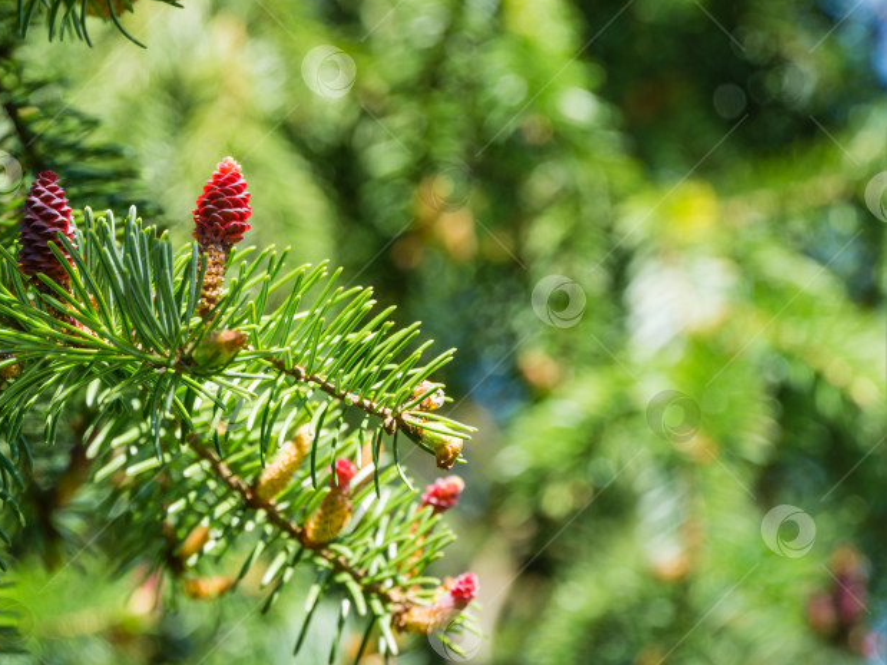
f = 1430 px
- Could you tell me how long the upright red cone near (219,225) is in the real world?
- roughly 1.2 inches
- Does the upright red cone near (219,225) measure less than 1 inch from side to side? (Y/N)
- Y
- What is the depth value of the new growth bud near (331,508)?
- roughly 12.1 inches
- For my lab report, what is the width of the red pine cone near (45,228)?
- roughly 0.4 inches
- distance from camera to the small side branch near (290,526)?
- roughly 12.3 inches
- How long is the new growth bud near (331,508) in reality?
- roughly 0.8 inches
